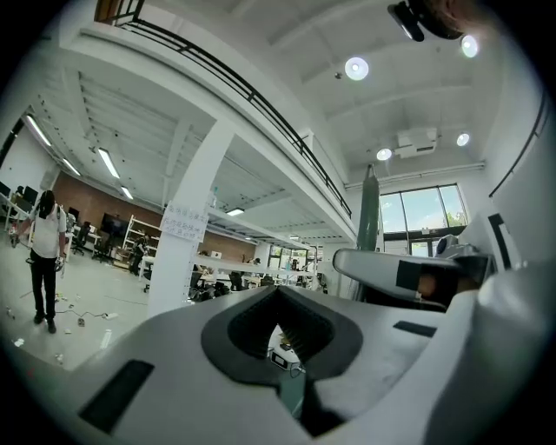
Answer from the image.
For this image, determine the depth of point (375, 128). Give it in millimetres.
3264 millimetres
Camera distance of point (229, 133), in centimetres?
110.4 centimetres
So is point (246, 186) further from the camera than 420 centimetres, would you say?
no
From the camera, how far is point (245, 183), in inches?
100.4 inches
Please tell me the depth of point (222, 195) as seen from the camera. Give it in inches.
125.0 inches
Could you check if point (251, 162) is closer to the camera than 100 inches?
yes
